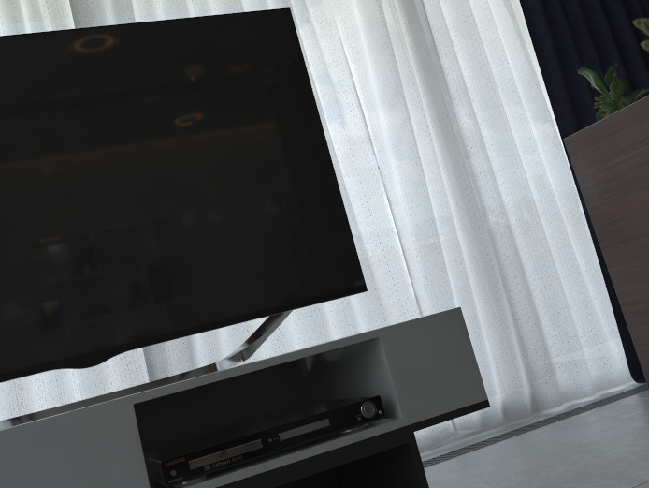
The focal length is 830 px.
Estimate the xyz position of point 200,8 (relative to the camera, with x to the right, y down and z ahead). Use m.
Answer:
(-0.51, -0.97, 3.32)

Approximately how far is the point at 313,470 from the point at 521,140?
8.40ft

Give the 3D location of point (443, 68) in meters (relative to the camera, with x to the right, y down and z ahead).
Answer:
(0.54, -0.79, 3.71)

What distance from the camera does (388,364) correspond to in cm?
164

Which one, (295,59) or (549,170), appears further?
(549,170)

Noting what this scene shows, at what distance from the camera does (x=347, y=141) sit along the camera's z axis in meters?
3.42

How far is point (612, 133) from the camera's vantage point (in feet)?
8.81

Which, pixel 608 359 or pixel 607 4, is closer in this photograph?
pixel 608 359

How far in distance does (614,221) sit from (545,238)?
2.82ft

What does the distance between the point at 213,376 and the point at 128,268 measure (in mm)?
333

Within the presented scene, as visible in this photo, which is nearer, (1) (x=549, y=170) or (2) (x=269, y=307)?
(2) (x=269, y=307)

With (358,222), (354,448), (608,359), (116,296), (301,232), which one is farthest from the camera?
(608,359)

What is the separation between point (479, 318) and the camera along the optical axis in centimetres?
349

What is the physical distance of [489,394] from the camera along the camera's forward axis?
3417 millimetres

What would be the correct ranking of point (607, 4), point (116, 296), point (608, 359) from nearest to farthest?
point (116, 296)
point (608, 359)
point (607, 4)

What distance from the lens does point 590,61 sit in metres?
3.90

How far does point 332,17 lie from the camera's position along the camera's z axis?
3529mm

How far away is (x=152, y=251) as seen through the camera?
1.73 meters

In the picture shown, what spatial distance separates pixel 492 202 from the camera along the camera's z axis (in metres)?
3.62

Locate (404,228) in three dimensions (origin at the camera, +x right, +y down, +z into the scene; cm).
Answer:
(33, -7, 346)

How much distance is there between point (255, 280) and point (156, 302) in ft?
0.71

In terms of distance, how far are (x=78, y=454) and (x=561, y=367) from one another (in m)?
2.61

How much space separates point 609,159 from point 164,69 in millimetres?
1592
